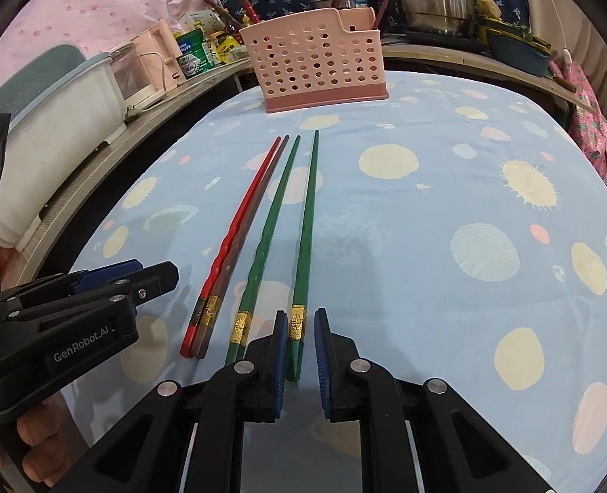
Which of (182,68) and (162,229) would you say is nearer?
(162,229)

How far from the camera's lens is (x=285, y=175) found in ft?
0.71

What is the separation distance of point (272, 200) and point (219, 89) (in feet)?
1.79

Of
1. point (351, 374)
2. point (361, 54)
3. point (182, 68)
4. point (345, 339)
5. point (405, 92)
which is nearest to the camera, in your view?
point (351, 374)

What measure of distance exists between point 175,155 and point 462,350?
1.367 feet

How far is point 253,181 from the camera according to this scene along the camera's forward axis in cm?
22.0

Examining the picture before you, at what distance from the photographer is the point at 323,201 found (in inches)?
7.30

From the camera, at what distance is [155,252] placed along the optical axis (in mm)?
200

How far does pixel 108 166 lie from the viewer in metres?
0.28

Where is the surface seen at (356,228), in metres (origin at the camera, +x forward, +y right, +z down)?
(0.162, 0.035, -0.012)

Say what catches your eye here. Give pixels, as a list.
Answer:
- pink appliance (157, 46)

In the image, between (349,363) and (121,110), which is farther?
(121,110)

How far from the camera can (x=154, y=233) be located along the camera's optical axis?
219mm

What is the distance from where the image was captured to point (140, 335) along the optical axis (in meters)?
0.15

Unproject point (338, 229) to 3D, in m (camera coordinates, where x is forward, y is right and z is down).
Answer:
(0.165, 0.023, -0.011)

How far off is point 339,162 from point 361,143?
0.04 metres

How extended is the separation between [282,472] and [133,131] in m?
0.48

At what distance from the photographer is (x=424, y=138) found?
0.21m
